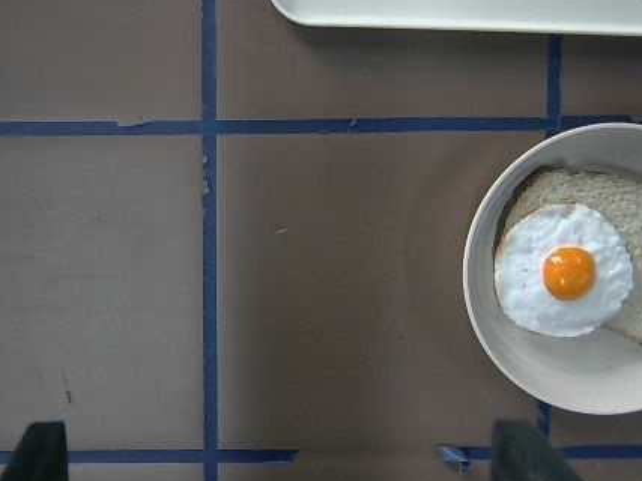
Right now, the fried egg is 37 centimetres from the gripper tips.
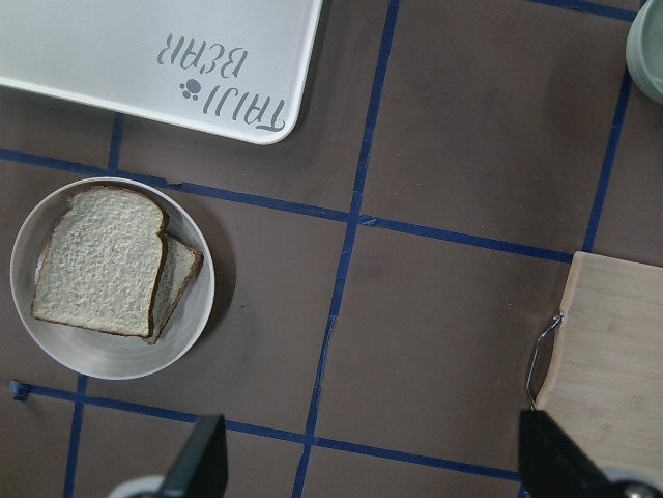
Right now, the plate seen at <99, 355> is 42 centimetres from the gripper tips.
